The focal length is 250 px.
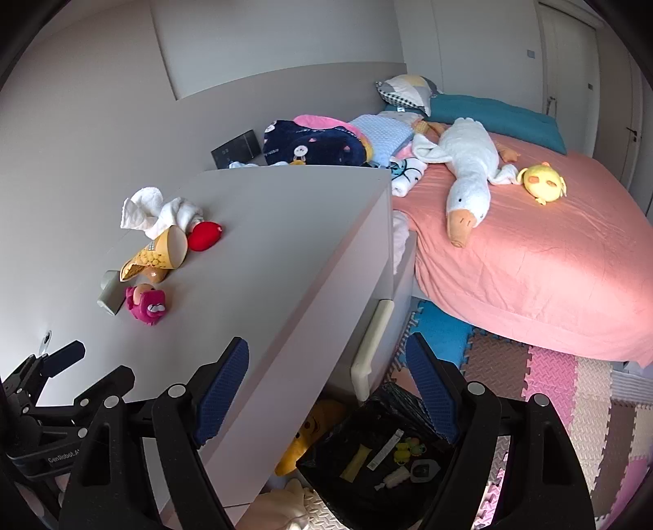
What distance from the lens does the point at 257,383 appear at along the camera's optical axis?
17.8cm

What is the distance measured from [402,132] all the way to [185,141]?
822 millimetres

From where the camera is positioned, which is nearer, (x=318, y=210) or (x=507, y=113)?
(x=318, y=210)

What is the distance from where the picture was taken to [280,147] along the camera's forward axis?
2.047ft

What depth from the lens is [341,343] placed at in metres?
0.337

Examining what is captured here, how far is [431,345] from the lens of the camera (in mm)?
897

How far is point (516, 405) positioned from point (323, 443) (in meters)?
0.623

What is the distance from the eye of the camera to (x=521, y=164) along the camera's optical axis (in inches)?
32.57

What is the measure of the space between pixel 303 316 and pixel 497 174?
38.50 inches

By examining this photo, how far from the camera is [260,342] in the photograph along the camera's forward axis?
0.190m

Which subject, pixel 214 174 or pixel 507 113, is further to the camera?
pixel 507 113

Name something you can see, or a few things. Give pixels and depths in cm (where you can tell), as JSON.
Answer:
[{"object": "yellow plush", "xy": [543, 184]}, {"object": "black-lined trash bin", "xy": [380, 461], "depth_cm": 60.7}, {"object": "pink-sheeted bed", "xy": [543, 261]}, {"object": "white goose plush", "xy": [465, 171], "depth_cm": 69.7}]

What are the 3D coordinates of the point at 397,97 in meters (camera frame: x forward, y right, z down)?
(1.337, 0.478, -1.198)

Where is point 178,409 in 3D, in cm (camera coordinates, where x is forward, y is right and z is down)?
(6.2, -4.8, 4.3)

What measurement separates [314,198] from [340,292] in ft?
0.440

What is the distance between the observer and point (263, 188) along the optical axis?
1.263 feet

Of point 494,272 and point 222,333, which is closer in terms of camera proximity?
point 222,333

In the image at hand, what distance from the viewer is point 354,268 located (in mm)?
306
